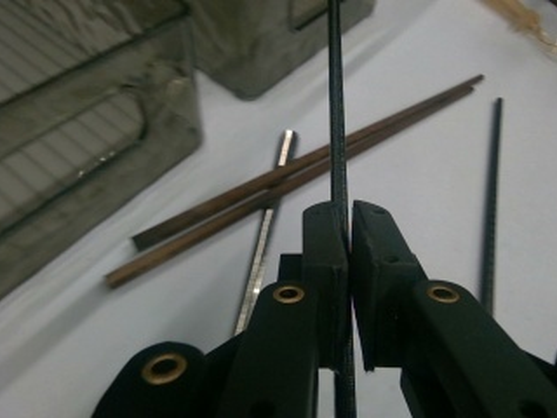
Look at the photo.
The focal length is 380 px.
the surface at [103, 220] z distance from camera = 18.6 cm.
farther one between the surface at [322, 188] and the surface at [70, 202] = The surface at [322, 188].
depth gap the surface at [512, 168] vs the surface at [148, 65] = 7.1 cm.
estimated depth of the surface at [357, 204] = 10.1 cm.
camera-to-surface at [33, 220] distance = 15.2 cm.
